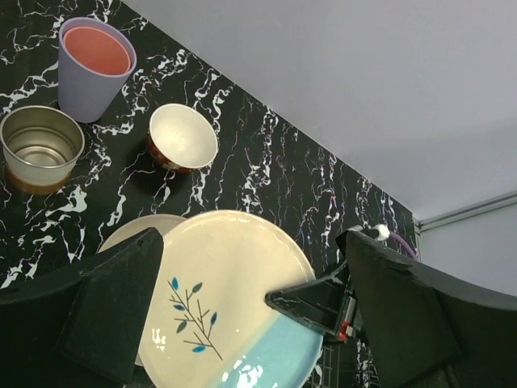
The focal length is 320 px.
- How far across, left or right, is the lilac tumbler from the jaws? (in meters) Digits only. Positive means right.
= -0.218
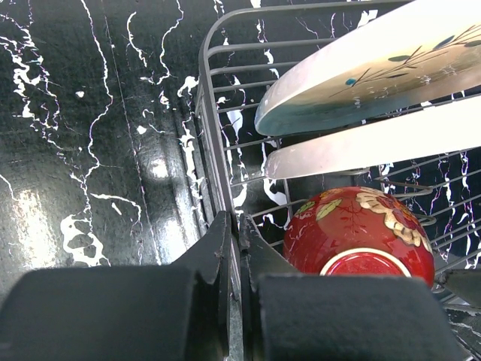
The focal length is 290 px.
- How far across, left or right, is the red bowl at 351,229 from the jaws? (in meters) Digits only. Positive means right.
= 0.075
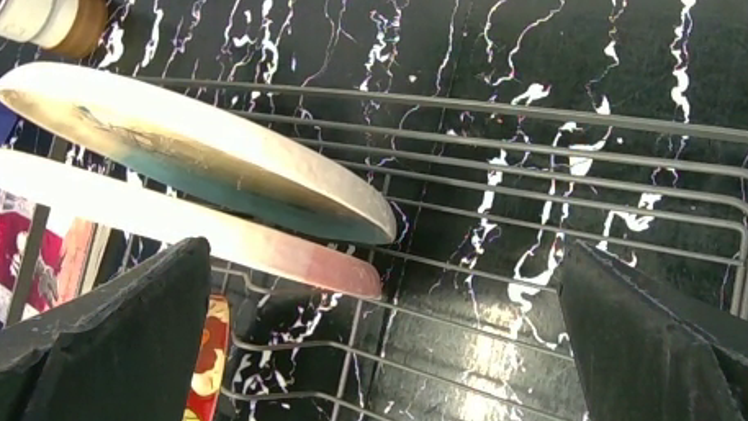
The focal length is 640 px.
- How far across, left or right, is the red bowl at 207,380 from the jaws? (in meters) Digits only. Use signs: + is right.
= -0.091
